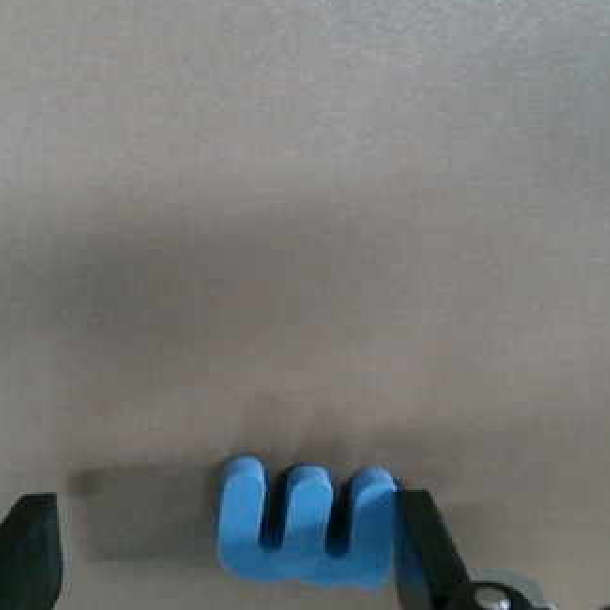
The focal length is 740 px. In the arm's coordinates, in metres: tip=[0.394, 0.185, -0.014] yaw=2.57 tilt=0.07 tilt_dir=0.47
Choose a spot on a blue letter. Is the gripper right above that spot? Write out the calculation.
Blue letter: pixel (306, 523)
Where the gripper would land: (225, 519)
Gap right in the picture ~ 0.018 m
Gap up in the picture ~ 0.007 m
Picture right, in the arm's axes = (cos(yaw), sin(yaw)) = (cos(2.57), sin(2.57)) = (-0.841, 0.541)
Picture up, in the arm's axes = (-sin(yaw), cos(yaw)) = (-0.541, -0.841)
Move = gap right * picture right + gap up * picture up = 0.018 * (-0.841, 0.541) + 0.007 * (-0.541, -0.841) = (-0.019, 0.004) m
New position = tip + move = (0.394, 0.185) + (-0.019, 0.004) = (0.375, 0.189) m
Distance to move = sqrt((-0.019)**2 + 0.004**2) = 0.019 m
Lined up (within 0.02 m)? 0.019 < 0.02, so yes
